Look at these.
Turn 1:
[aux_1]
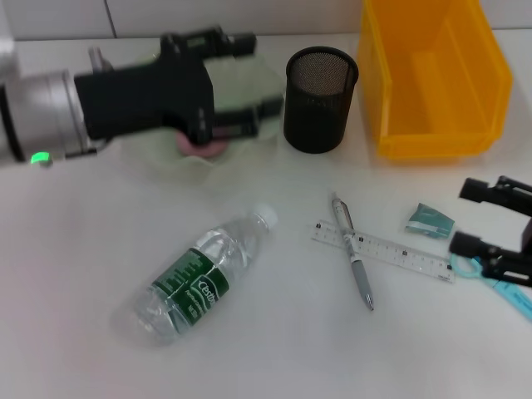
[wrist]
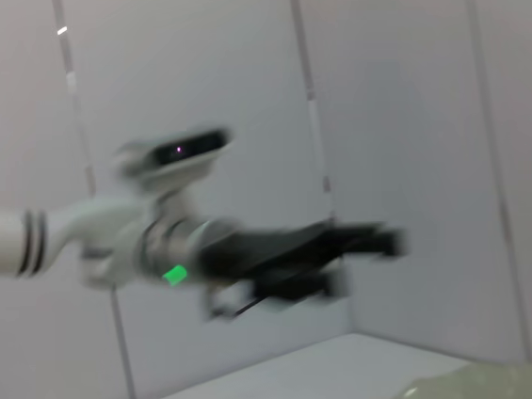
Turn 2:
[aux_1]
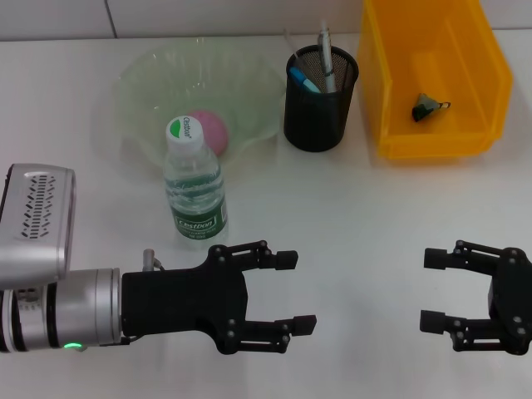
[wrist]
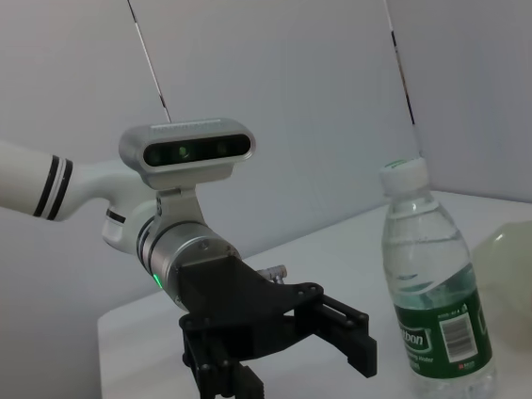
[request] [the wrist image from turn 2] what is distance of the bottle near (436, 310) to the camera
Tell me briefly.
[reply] 0.379 metres.
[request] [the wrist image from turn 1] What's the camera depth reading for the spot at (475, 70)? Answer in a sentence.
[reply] It's about 0.699 metres away.
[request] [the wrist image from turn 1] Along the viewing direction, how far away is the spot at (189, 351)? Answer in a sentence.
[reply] It's roughly 0.931 metres from the lens.
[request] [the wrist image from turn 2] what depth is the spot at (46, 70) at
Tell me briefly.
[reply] Maybe 0.812 metres.
